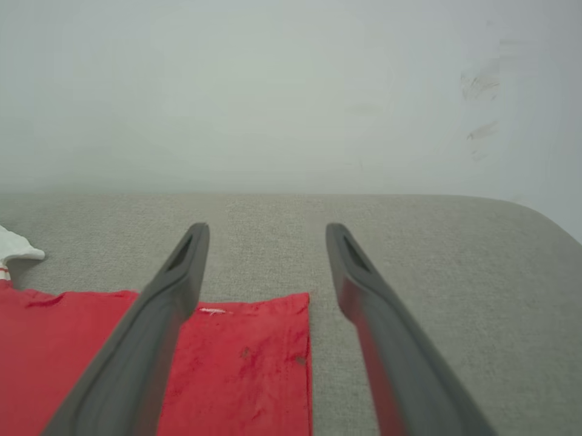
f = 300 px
> What distance is there between the pale wall at 267,91 and the spot at pixel 442,144? (Use "unknown" if it's out of view.)
327 mm
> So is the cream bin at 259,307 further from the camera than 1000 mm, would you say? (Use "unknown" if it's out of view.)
unknown
> The spot at pixel 578,346 is how far from the camera?
227 mm
